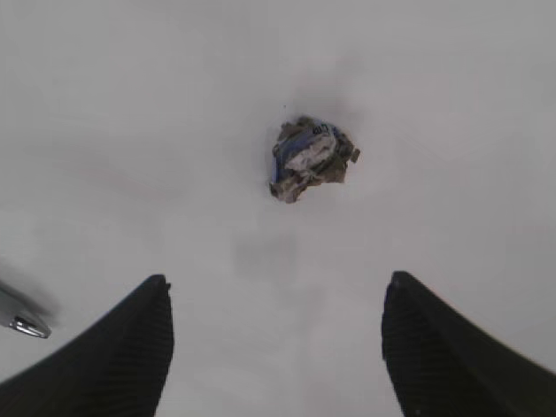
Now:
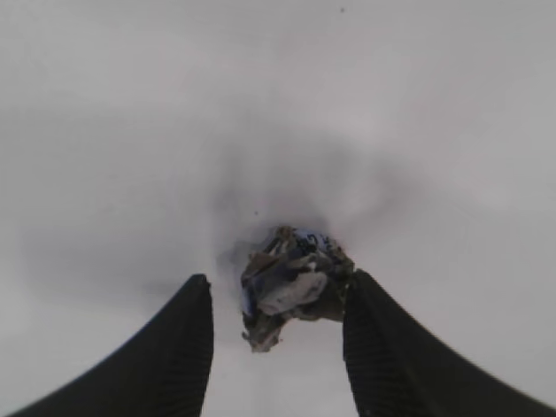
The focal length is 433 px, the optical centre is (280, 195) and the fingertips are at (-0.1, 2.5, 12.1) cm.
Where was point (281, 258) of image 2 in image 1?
[304, 130]
